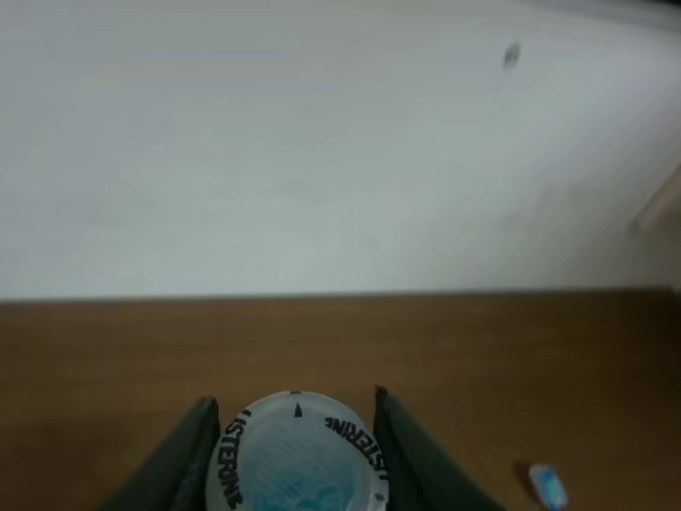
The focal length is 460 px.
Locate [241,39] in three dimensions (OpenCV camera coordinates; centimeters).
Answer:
(-8.3, -18.2, 38.0)

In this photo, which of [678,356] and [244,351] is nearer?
[244,351]

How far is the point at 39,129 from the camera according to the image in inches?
14.76

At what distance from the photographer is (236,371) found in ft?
1.662

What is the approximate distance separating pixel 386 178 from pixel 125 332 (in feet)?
1.126

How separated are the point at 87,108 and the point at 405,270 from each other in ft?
1.415

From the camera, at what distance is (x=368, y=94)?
44.9 centimetres

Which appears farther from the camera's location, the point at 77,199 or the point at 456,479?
the point at 77,199

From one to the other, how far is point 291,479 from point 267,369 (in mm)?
458

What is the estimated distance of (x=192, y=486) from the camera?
0.220 feet

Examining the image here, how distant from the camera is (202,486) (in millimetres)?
72

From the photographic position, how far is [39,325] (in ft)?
1.566

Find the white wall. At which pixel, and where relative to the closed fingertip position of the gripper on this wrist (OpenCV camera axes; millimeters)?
[271,142], offset (-60, -145, 356)

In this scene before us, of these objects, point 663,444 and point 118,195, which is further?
point 663,444

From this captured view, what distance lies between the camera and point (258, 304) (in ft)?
1.940

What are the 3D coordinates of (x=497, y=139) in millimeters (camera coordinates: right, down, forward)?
(175, -130, 534)

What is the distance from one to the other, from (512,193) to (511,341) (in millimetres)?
213

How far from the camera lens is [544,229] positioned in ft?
2.199
